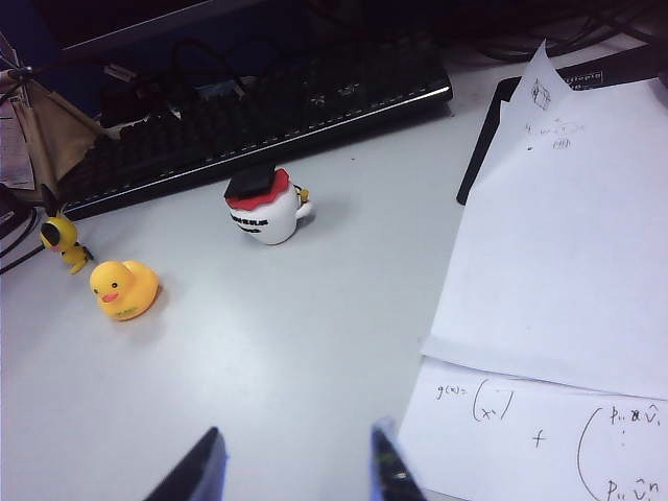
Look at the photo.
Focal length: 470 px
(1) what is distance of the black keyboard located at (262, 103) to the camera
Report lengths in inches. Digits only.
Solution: 20.1
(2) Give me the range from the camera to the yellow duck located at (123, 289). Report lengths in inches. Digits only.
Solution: 13.5
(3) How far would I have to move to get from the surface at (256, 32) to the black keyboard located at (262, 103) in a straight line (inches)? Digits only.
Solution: 6.9
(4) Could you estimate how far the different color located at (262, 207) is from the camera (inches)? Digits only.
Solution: 13.6
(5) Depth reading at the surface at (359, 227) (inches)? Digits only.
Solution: 14.3
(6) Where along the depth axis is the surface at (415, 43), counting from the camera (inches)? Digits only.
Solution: 19.4
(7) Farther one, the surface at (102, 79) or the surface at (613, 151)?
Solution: surface at (102, 79)
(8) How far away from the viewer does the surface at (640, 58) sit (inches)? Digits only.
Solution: 16.8
